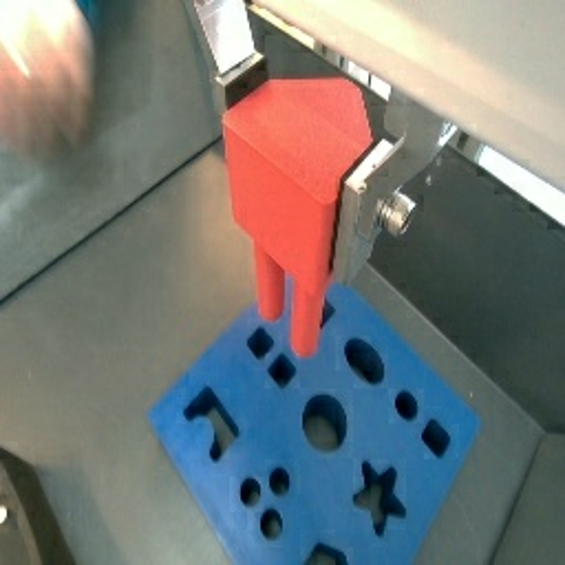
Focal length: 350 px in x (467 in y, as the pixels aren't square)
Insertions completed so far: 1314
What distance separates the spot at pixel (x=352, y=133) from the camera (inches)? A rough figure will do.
Roughly 5 inches
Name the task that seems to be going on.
Inserting a pronged piece into a board
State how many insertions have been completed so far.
1314 insertions have been completed so far.
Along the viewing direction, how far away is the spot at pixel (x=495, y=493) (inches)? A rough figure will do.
Roughly 14 inches
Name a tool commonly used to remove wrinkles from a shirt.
A clothes iron
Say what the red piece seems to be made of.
It seems to be made of plastic.
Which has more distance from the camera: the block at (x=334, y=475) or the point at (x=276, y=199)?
The block
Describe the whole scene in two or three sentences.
A metal gripper holds a red piece with two round prongs above a blue board with holes of various shapes, including a star and circles. The board lies on a grey surface with dark panels around it. A blurry, skin-toned shape is visible in the upper left corner.
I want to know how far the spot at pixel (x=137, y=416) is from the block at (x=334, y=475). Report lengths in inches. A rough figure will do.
Roughly 8 inches
